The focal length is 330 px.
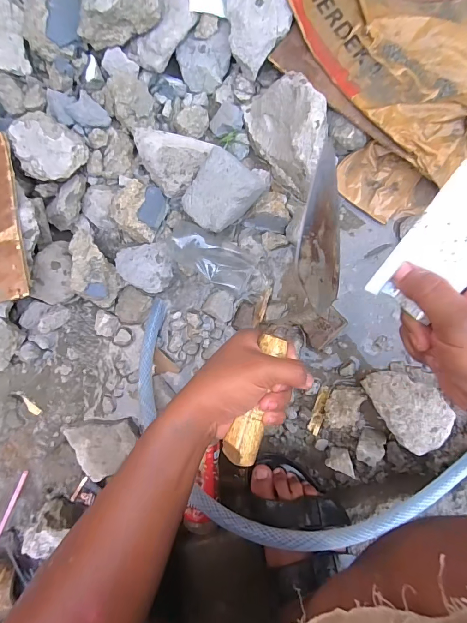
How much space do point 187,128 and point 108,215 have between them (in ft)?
0.600

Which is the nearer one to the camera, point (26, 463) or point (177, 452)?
point (177, 452)

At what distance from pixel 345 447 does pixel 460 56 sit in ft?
1.783

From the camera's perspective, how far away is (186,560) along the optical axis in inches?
17.93

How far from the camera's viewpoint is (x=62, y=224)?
52.4cm

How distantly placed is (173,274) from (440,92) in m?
0.444

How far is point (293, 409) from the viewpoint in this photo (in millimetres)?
492

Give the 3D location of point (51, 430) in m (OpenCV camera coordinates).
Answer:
(-0.296, 0.194, 0.540)

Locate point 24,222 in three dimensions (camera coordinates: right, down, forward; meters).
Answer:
(-0.288, -0.122, 0.456)

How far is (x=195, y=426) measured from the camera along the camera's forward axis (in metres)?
0.270

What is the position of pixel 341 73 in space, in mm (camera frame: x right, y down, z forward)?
(149, -328, 456)

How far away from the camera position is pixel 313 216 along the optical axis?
275 millimetres

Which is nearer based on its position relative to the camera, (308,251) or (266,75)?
(308,251)

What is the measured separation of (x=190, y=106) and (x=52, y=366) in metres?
0.469

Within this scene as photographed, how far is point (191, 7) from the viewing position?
18.64 inches

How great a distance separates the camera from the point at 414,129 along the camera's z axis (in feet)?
1.419

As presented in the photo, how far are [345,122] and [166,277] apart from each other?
34.5 centimetres

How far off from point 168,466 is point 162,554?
0.203ft

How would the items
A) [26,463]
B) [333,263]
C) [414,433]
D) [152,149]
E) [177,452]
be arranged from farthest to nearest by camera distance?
1. [26,463]
2. [152,149]
3. [414,433]
4. [333,263]
5. [177,452]

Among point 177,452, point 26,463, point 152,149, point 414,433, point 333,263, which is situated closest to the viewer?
point 177,452

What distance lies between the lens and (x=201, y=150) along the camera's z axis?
19.03 inches

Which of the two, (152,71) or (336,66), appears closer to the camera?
(336,66)

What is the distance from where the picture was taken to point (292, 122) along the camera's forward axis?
0.453m
